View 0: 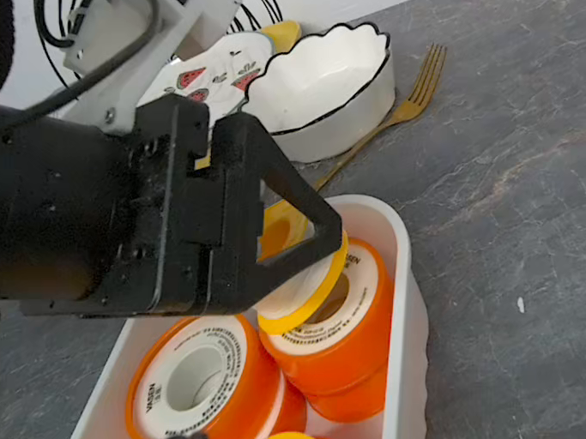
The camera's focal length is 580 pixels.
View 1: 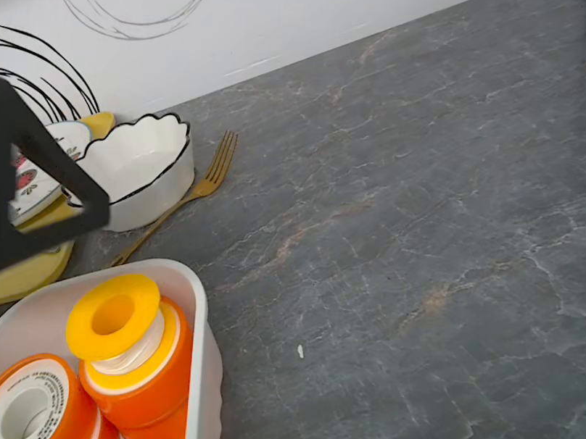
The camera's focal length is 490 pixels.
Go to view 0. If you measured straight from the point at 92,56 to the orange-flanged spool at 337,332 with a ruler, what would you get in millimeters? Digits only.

151

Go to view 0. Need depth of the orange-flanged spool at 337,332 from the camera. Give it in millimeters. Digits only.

278

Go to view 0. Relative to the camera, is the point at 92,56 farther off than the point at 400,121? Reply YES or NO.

NO

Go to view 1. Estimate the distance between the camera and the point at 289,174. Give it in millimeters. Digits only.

444

